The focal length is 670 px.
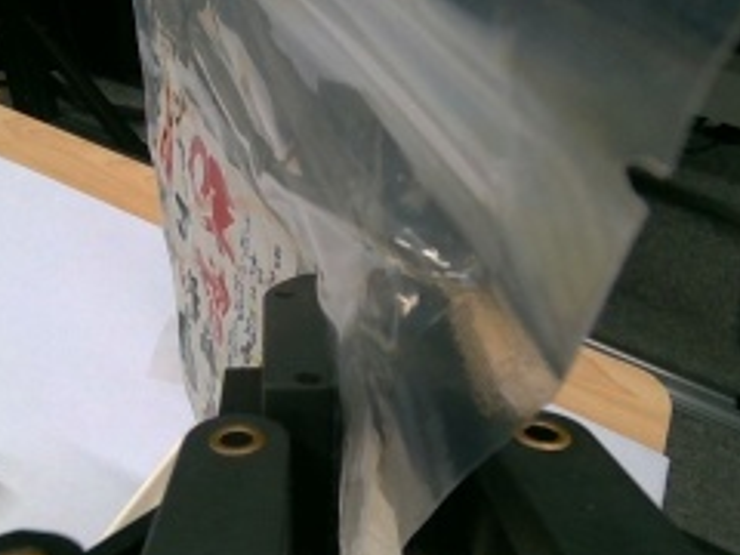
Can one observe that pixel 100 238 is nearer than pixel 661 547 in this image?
No

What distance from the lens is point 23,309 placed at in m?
0.422

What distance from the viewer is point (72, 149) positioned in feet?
1.838

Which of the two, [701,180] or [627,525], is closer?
[627,525]

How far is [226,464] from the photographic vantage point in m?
0.065

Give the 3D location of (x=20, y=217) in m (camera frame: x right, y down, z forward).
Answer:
(-0.265, -0.046, 0.480)

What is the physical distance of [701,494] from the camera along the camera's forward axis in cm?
118.4

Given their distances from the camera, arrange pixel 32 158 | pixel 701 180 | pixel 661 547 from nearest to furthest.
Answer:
1. pixel 661 547
2. pixel 32 158
3. pixel 701 180

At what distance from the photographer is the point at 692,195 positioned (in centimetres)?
181.3

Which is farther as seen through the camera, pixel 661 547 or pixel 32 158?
pixel 32 158

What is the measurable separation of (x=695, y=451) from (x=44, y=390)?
1175mm

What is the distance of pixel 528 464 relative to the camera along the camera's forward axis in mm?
70

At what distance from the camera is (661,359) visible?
54.99 inches

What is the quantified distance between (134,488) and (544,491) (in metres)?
0.333

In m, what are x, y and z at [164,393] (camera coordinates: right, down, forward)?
(-0.125, 0.070, 0.395)

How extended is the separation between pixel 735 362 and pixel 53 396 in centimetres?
137.9

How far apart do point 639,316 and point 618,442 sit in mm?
1131

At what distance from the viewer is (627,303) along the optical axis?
1493 millimetres

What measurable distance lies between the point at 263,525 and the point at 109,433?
1.149ft

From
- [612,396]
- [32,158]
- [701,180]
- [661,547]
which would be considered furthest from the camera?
[701,180]

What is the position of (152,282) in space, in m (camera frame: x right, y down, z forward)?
(-0.152, 0.003, 0.456)

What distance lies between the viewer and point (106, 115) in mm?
1539

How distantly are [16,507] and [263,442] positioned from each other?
33.2 centimetres
